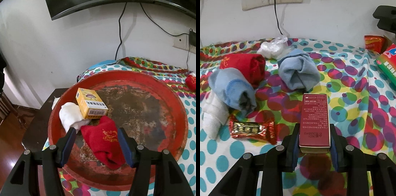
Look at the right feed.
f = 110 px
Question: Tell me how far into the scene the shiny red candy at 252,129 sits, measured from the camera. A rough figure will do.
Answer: I'd estimate 11 centimeters.

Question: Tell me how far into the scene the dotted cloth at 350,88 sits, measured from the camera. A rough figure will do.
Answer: I'd estimate 18 centimeters.

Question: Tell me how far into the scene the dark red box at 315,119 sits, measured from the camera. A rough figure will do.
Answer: I'd estimate 11 centimeters.

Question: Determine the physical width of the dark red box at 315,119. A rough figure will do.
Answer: It's about 3 centimeters across.

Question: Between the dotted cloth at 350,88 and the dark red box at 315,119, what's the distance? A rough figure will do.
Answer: 10 centimeters or so.

